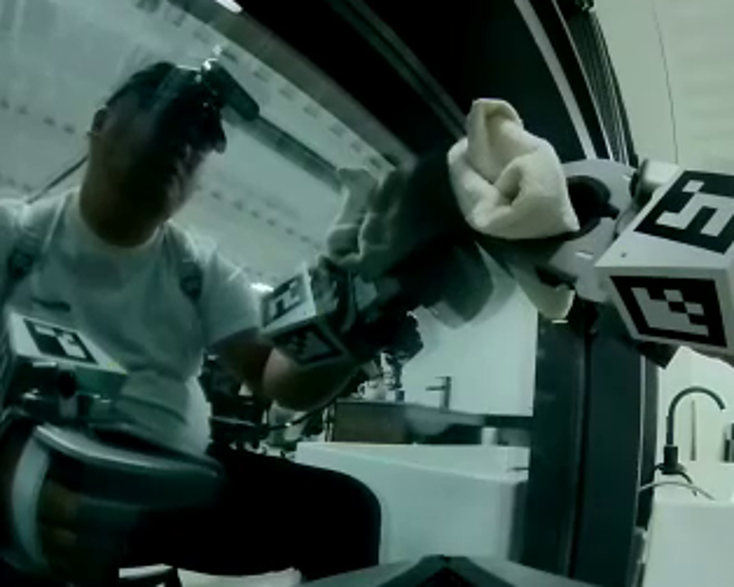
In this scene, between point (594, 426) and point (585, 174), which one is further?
point (594, 426)

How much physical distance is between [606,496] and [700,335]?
1.627 feet

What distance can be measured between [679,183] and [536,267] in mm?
94

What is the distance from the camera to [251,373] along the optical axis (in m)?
0.544

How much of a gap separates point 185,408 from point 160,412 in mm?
40

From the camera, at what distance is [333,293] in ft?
0.988

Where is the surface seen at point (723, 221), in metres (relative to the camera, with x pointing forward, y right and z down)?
(0.101, 0.135, -0.039)

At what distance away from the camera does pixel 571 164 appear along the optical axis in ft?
0.734

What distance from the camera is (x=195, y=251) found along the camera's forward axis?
53.9 cm

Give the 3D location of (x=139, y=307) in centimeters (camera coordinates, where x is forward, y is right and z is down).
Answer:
(47.1, -31.0, 0.6)

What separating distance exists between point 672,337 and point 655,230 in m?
0.056

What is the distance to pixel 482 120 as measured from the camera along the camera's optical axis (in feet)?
0.641

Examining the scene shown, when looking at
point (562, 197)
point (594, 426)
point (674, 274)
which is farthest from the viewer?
point (594, 426)

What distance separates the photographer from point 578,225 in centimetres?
19.8

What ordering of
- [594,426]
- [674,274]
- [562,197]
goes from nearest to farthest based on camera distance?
[674,274]
[562,197]
[594,426]

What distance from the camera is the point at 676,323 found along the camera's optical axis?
0.127m

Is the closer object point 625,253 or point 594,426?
point 625,253

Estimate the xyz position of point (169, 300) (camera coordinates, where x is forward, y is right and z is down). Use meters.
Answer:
(0.500, -0.279, 0.000)

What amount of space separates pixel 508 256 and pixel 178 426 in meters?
0.490

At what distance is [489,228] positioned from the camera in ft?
0.622

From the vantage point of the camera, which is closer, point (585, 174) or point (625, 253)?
point (625, 253)

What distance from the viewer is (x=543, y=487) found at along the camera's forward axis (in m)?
0.487

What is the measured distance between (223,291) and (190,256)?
70 millimetres
